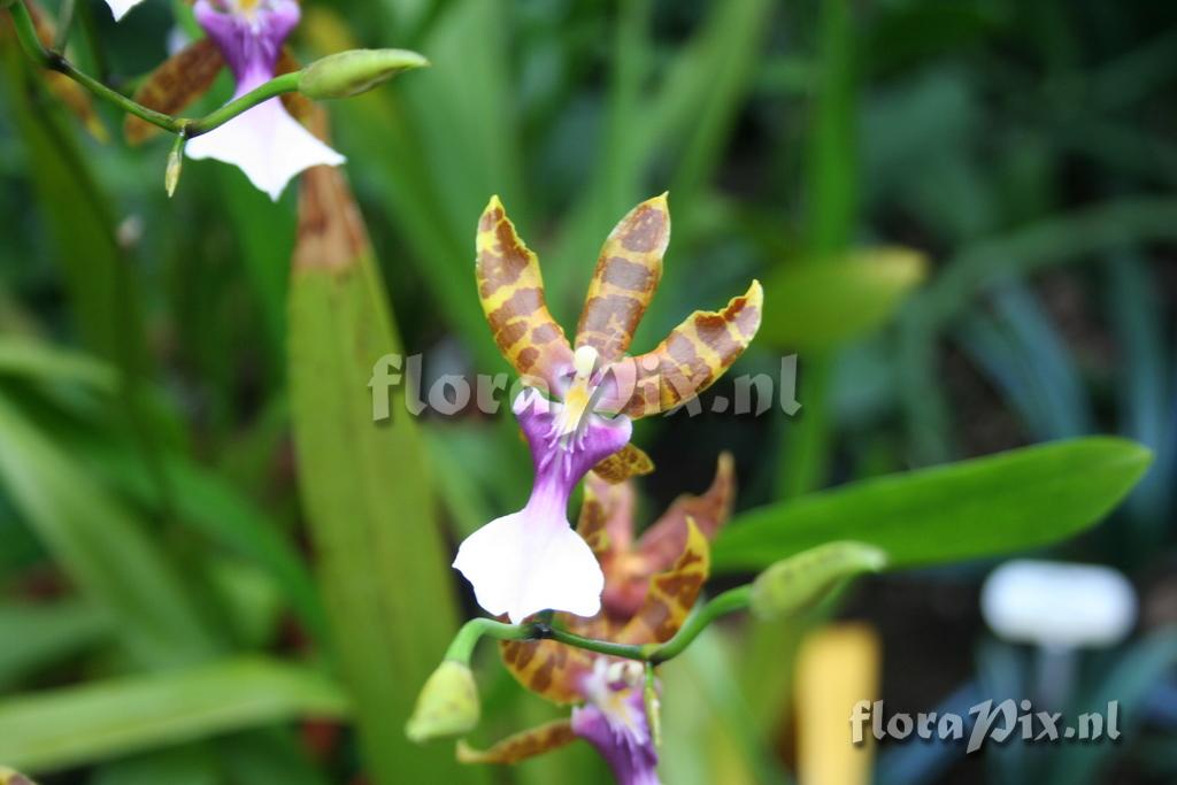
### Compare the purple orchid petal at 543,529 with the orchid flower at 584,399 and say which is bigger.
The orchid flower.

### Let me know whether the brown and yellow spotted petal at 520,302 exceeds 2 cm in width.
Nope.

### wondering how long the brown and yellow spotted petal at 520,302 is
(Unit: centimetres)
3.0 cm.

